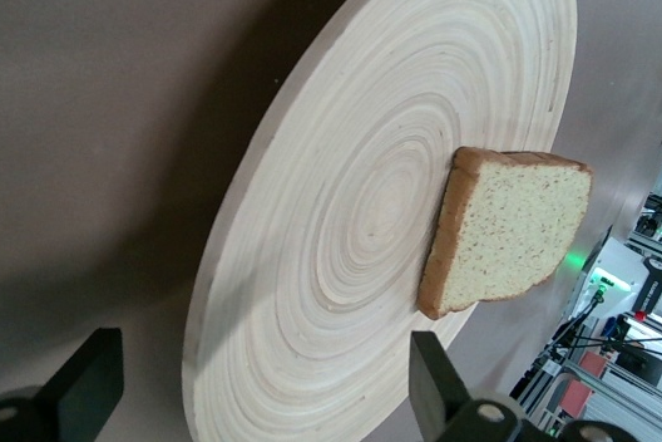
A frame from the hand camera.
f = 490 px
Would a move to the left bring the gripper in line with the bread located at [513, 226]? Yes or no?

no

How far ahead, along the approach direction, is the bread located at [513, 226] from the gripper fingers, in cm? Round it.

16

